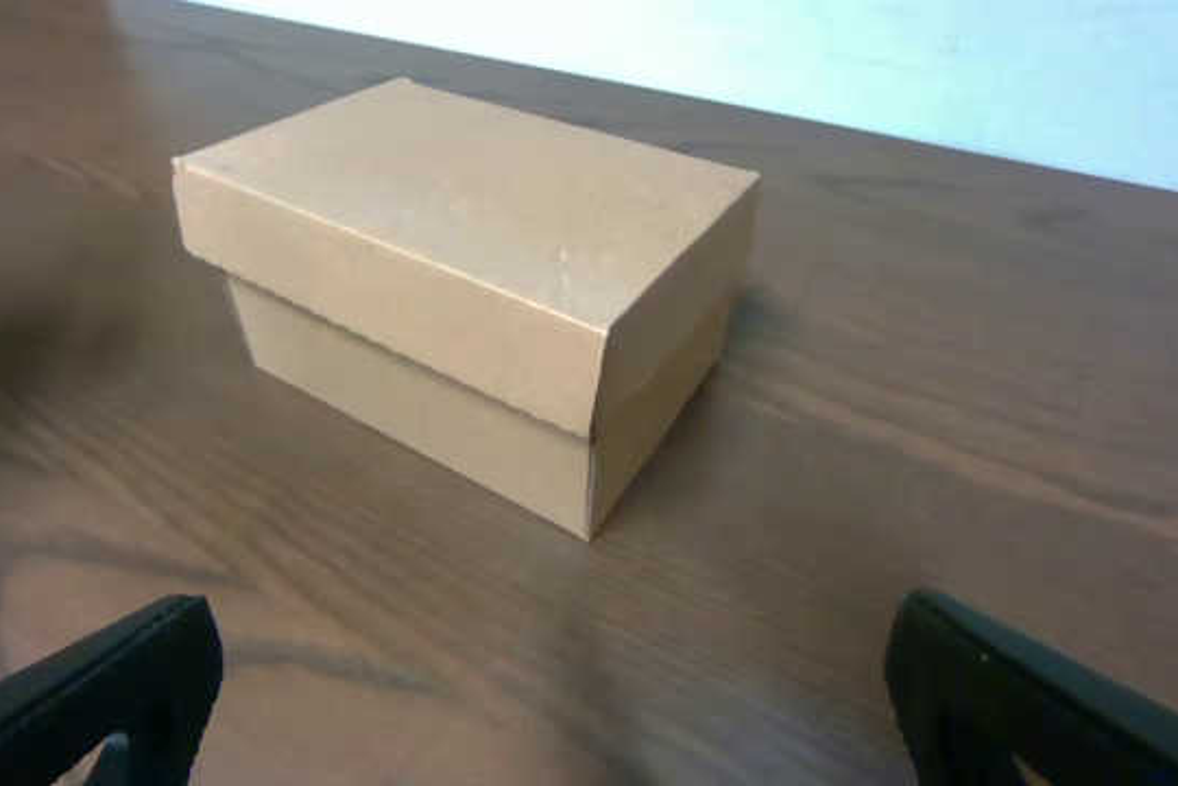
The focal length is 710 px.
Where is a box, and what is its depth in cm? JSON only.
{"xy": [478, 254], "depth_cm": 22.9}
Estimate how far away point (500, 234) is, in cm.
23.9
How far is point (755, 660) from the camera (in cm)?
24.2
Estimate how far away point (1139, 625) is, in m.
0.252
